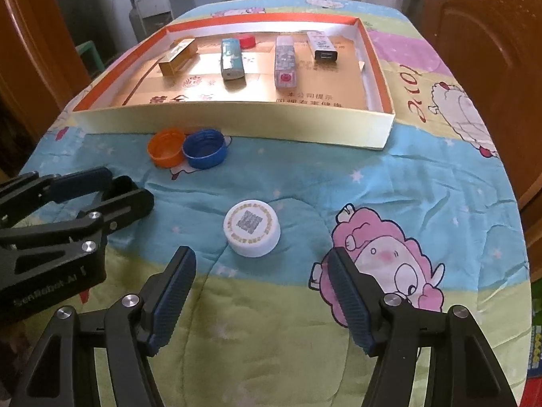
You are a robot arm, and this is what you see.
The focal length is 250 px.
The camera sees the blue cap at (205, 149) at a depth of 7 inches.
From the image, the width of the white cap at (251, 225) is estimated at 1 inch.
